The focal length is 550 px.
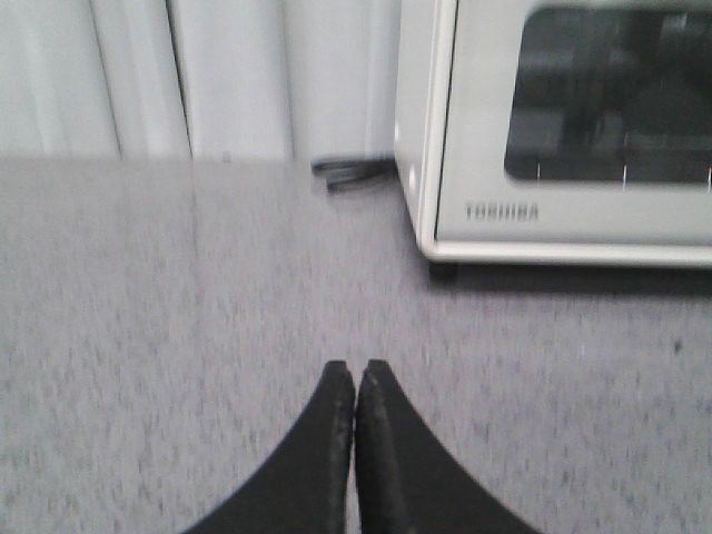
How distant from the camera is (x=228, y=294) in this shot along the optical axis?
32.7 cm

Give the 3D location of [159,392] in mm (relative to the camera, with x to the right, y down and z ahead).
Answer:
(-88, 66, 246)

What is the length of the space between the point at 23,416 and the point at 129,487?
0.226 ft

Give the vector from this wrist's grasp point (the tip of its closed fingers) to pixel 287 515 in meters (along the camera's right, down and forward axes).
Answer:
(-0.007, -0.002, -0.054)

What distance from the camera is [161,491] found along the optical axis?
0.648ft

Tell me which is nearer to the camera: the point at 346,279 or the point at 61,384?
the point at 61,384

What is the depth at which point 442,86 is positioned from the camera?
0.922 ft

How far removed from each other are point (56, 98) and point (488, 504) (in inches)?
24.19

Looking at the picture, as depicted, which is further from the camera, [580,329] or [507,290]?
[507,290]

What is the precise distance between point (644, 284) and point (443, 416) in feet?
0.60

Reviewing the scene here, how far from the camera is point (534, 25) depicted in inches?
10.51

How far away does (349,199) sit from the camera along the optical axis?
18.88 inches

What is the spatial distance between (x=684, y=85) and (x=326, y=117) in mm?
366

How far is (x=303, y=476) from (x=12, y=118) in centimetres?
62.9

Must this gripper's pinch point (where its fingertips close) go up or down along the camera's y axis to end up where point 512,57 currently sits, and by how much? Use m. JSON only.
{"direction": "up", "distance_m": 0.126}

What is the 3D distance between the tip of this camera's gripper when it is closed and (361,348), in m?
0.16

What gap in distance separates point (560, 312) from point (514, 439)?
4.34 inches

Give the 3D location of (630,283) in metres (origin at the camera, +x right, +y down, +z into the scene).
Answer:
(0.169, 0.024, 0.342)

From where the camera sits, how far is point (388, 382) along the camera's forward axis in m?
0.10

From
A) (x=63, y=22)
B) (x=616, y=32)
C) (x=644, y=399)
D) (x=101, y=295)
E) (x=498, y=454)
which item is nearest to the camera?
(x=498, y=454)

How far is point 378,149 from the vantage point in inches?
23.46

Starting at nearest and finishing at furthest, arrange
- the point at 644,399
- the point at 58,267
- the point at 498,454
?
the point at 498,454
the point at 644,399
the point at 58,267

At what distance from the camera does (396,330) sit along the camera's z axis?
0.29 meters

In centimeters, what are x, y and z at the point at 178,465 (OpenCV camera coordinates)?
(-6.7, 8.3, 20.8)

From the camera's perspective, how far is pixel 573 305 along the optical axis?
1.040ft

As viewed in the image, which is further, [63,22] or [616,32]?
[63,22]

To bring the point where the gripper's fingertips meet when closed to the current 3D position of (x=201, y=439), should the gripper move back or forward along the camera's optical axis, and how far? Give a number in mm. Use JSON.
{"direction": "forward", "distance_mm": 104}
